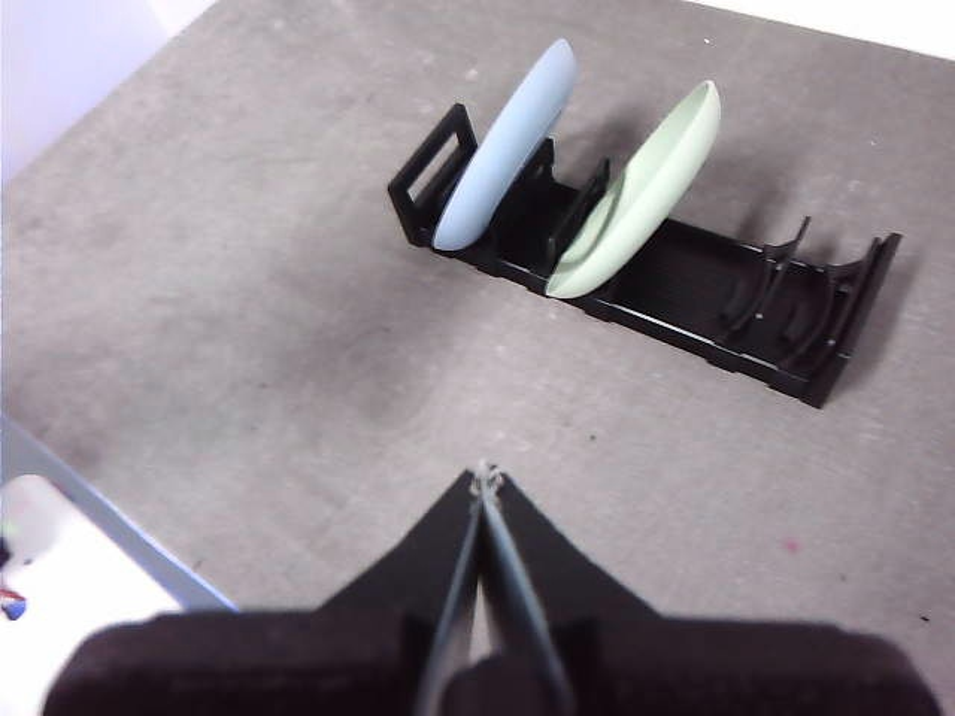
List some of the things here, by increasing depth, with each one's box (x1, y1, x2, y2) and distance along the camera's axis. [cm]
light green plate: [546, 81, 721, 298], 44.6 cm
light blue plate: [433, 39, 576, 251], 48.8 cm
black dish rack: [388, 104, 901, 407], 54.9 cm

